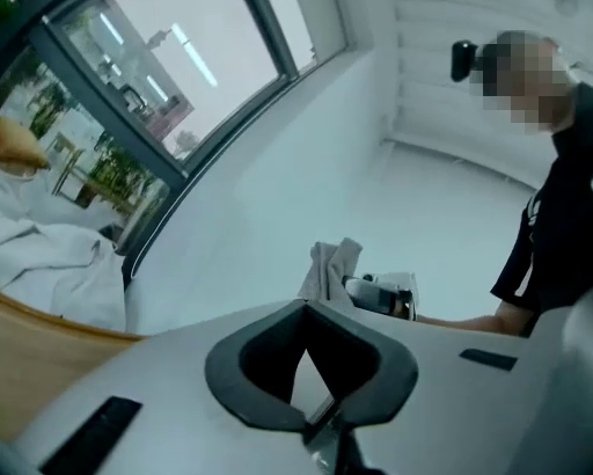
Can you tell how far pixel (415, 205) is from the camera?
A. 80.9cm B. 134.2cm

B

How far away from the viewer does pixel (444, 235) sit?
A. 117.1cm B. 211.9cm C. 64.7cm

A

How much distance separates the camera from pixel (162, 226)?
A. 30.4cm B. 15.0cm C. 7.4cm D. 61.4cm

D

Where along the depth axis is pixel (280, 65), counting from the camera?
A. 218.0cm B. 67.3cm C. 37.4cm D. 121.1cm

B

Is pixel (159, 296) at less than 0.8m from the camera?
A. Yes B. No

A

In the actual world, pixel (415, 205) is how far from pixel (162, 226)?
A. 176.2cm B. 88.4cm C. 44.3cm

A

